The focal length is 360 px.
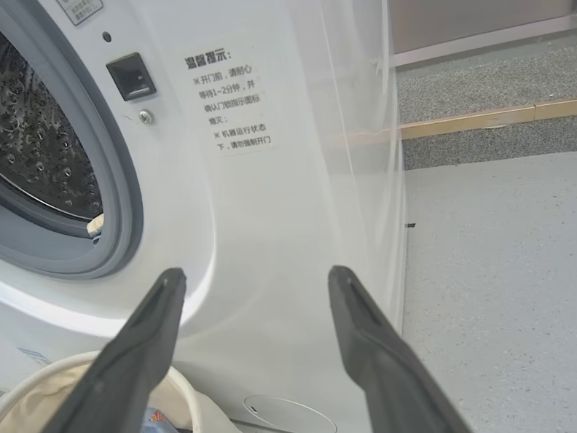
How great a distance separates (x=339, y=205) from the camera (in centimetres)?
20.8

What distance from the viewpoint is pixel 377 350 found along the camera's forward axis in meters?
0.075

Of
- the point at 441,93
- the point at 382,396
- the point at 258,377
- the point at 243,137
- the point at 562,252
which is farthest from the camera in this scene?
the point at 441,93

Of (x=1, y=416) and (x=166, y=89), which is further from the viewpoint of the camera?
(x=1, y=416)

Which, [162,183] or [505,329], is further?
[505,329]

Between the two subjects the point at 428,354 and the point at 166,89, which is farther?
the point at 428,354

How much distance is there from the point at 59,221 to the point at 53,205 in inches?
1.59

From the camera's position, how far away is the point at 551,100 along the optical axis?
76.5 centimetres

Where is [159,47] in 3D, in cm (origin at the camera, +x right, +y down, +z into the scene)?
(-5.9, -7.8, 16.2)

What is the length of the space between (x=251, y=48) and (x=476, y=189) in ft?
2.460

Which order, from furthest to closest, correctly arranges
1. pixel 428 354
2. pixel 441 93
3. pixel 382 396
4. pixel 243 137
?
1. pixel 441 93
2. pixel 428 354
3. pixel 243 137
4. pixel 382 396

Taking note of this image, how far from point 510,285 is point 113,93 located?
63.0cm

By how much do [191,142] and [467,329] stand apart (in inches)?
20.43

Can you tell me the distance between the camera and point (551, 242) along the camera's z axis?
645 millimetres

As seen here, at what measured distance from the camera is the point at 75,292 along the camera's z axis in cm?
40.3

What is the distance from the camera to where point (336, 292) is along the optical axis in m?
0.094

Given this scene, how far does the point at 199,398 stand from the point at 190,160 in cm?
24.3

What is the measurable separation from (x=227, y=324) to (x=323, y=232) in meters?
0.148

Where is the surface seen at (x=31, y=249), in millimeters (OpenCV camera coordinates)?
(-294, 38, 382)

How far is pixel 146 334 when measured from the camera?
0.077 m

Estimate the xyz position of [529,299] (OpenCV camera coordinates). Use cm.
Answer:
(36.9, 12.8, 57.3)

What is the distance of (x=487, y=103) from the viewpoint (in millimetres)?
823

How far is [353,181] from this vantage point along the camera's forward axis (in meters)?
0.243
